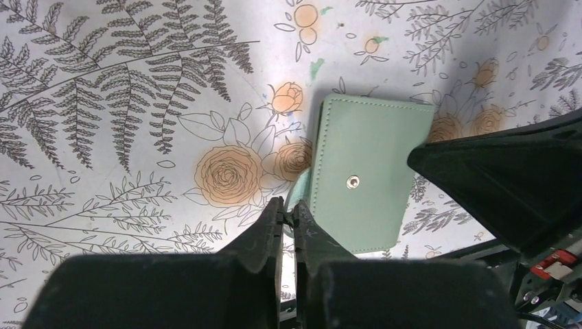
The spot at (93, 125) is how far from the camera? 14.6 cm
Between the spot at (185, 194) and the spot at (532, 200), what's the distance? 19.2 cm
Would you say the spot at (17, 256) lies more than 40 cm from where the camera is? no
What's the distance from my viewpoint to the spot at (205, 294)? 3.1 cm
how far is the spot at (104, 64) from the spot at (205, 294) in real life 14.7 cm
